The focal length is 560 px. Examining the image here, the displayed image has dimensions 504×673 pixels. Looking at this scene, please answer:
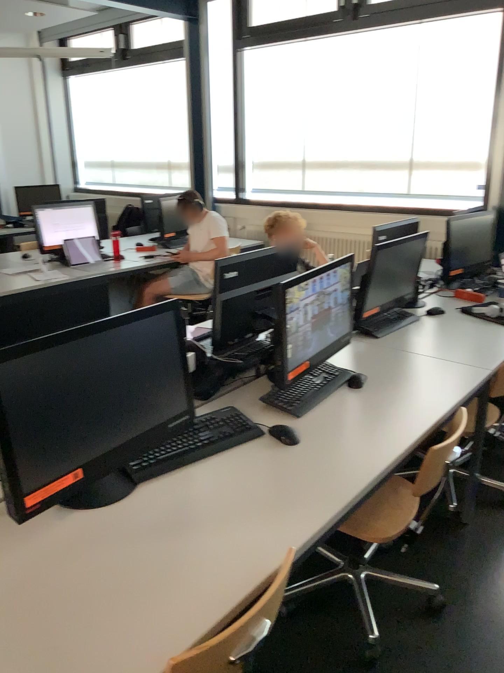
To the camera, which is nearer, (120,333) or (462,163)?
(120,333)

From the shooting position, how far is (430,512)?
254 cm

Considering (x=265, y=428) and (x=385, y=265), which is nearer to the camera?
(x=265, y=428)

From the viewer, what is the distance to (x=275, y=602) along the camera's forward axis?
1109mm

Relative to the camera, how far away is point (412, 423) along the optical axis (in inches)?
73.5

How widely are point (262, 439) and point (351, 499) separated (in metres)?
0.37

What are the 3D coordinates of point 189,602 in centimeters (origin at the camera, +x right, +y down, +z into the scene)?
(-12, 54, 112)

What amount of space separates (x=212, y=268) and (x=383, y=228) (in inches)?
42.0

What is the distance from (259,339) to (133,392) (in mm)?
618

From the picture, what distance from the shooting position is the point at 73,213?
15.8 feet

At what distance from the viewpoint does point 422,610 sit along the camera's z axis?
2025mm

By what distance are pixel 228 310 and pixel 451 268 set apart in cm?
202

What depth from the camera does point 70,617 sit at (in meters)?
1.08

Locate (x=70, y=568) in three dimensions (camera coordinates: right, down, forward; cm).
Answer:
(-39, 51, 121)

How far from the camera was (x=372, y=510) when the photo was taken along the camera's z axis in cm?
194

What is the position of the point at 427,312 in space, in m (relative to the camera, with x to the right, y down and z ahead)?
(0.98, -0.09, 3.11)

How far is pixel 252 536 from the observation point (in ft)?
4.31

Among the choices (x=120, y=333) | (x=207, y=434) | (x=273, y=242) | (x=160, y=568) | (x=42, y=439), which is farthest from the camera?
(x=273, y=242)

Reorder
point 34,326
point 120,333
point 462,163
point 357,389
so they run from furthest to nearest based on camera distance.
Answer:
point 462,163 > point 357,389 > point 34,326 > point 120,333

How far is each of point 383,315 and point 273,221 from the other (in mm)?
754

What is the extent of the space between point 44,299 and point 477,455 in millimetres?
2038

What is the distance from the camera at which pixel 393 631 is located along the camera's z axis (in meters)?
1.94
